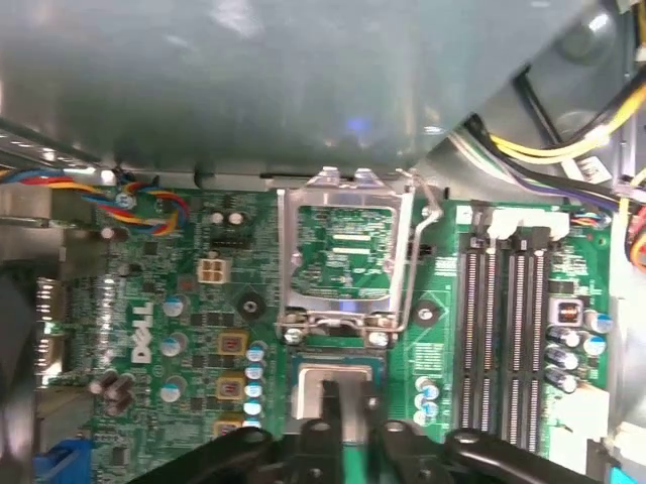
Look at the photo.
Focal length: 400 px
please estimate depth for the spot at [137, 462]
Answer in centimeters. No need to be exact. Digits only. 17
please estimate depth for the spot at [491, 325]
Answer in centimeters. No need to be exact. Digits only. 17
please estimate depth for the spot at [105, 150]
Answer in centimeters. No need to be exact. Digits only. 14
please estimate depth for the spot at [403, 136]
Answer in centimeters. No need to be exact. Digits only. 11
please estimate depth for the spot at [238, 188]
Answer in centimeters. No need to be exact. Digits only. 18
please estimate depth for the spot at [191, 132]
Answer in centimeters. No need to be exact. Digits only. 12
